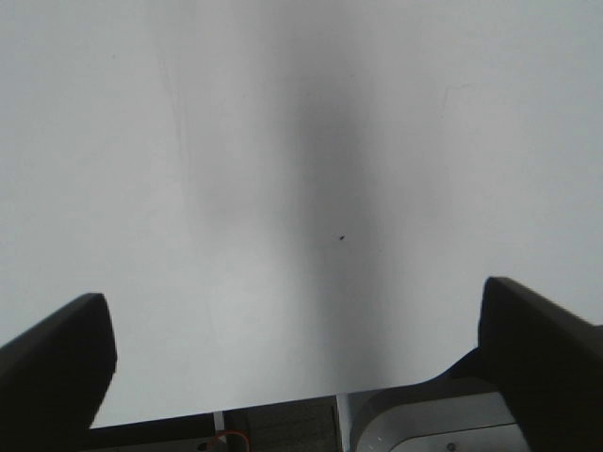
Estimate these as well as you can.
Need depth of the surface at 387,68 from the camera. (Unit: centimetres) Just the number.

29.7

Compute the depth of the surface at 184,137 in camera coordinates. (Unit: centimetres) Just the number.

29.8

Checking: how far is the surface at 342,226 from the surface at 184,137 in centimetres? Just the number.

11.8

From this vantage point, how far off is the surface at 84,236 in centimetres? Just the number.

30.3

